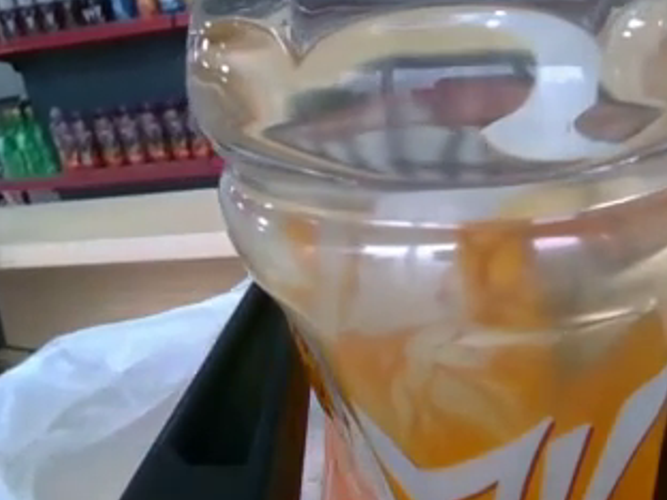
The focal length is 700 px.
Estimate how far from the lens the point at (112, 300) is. About 68.4 centimetres from the camera.
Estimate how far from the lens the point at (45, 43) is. About 198.3 centimetres from the camera.
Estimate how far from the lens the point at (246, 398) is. About 9.3 centimetres from the camera.
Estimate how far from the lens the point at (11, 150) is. About 202.4 centimetres from the camera.
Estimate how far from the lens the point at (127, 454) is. About 46.9 centimetres from the camera.
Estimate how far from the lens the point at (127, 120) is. About 198.3 centimetres from the camera.
